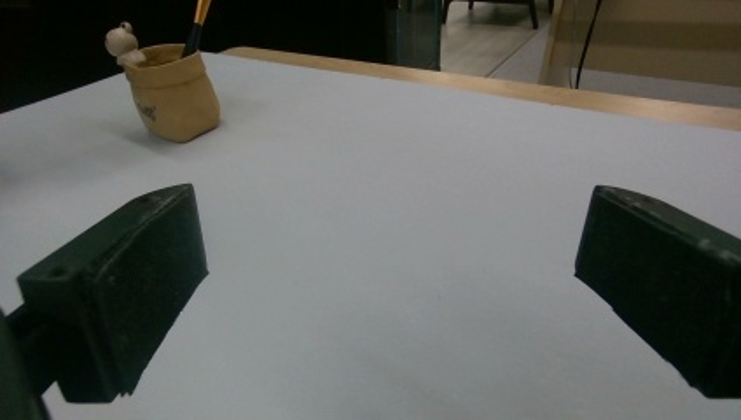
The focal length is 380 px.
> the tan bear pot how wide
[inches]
2.9
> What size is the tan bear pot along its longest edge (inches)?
4.2
